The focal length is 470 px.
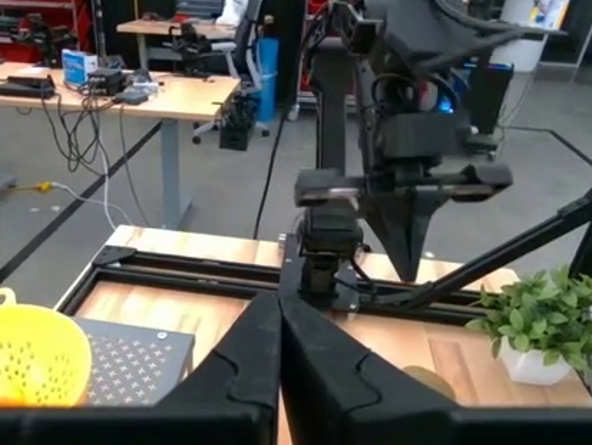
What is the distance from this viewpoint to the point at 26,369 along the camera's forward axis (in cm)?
34.2

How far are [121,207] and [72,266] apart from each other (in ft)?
2.05

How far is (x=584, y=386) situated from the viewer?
65.9cm

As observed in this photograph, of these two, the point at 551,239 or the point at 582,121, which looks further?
the point at 582,121

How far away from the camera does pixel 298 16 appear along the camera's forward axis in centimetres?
423.5

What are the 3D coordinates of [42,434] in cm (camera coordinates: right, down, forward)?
(-1.9, 1.6, 3.2)

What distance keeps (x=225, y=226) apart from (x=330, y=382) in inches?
102.57

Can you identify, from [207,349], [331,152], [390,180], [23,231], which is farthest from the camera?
[23,231]

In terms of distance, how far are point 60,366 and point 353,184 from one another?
28.5 centimetres

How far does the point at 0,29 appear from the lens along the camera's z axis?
12.971ft

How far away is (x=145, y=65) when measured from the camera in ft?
13.98

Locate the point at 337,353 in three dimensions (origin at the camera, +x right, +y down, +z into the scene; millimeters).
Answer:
(6, 21, 75)

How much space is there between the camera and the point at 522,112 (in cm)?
516.9

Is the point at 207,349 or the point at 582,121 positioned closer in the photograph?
the point at 207,349

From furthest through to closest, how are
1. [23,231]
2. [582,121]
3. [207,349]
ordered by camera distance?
1. [582,121]
2. [23,231]
3. [207,349]

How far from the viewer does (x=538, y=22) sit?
11.905ft

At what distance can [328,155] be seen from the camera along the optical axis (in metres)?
0.70

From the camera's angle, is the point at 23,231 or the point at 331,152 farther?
the point at 23,231

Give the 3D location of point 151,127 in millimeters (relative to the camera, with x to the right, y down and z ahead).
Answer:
(-1223, -803, 3817)

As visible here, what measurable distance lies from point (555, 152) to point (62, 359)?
14.903 feet

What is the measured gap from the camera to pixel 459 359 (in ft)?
2.21

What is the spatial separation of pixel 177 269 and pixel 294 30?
12.986 ft

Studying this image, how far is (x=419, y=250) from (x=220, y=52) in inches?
120.03
